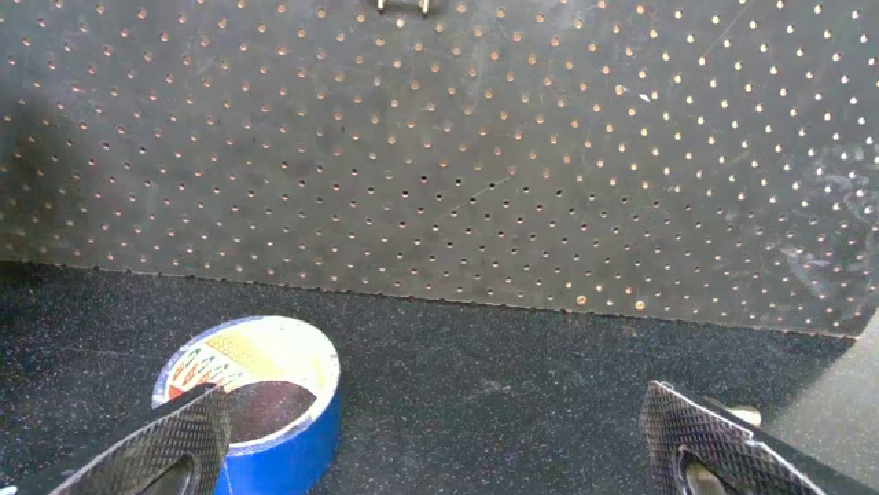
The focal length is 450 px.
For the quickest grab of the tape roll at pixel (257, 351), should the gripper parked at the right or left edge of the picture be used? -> Left
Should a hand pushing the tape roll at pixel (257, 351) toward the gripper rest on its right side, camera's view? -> No
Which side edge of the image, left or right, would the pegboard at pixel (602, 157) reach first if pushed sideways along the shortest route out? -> Right
